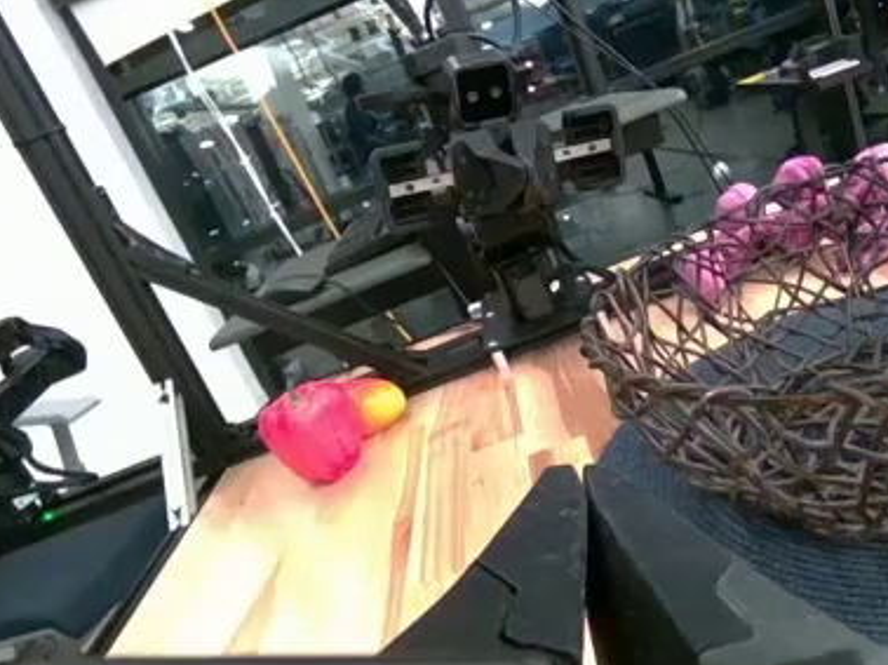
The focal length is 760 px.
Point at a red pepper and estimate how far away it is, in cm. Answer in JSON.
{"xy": [311, 419], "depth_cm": 63.1}
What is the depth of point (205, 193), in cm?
365.7
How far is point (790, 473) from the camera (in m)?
0.31
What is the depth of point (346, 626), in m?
0.45
